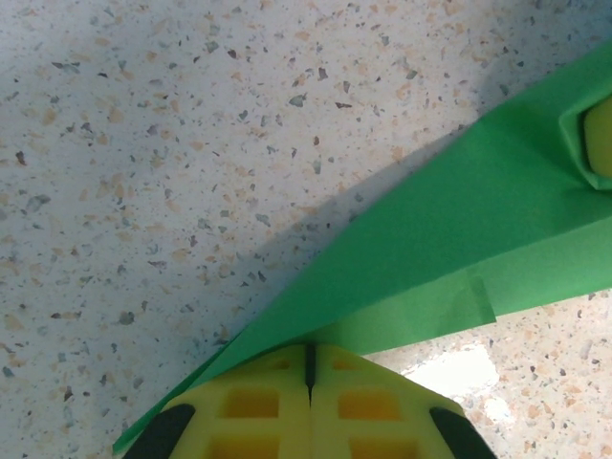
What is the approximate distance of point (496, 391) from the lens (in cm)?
9.7

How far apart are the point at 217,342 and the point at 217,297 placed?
11 millimetres

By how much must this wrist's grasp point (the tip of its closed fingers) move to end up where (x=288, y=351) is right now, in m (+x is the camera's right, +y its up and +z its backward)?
(-0.005, 0.006, 0.008)

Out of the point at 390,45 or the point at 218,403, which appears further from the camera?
the point at 390,45

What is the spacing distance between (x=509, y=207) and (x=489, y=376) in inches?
1.76

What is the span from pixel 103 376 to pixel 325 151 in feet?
0.260

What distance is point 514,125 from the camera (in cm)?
9.5

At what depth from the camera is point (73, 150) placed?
3.67 inches

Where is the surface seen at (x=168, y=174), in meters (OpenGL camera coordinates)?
(-0.035, 0.014, -0.094)

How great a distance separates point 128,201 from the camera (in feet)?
0.307

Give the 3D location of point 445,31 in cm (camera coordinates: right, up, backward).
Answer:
(3.8, 5.4, -10.1)

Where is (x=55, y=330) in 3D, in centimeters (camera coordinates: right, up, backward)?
(-6.2, -2.5, -9.1)

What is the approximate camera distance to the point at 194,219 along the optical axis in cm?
9.4

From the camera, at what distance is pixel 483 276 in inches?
3.56

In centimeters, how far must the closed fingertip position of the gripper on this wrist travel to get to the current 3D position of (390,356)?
2.1

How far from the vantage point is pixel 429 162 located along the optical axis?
0.098 m

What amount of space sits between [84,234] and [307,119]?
6.4 centimetres

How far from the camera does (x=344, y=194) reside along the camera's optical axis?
0.097 m

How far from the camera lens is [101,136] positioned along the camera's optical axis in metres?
0.094

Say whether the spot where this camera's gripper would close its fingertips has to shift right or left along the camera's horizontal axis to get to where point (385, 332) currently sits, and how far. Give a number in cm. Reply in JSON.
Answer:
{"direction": "right", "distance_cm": 1.8}

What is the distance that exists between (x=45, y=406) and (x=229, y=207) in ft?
0.217

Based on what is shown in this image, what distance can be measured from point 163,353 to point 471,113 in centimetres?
10.2

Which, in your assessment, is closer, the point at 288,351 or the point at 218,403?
the point at 218,403
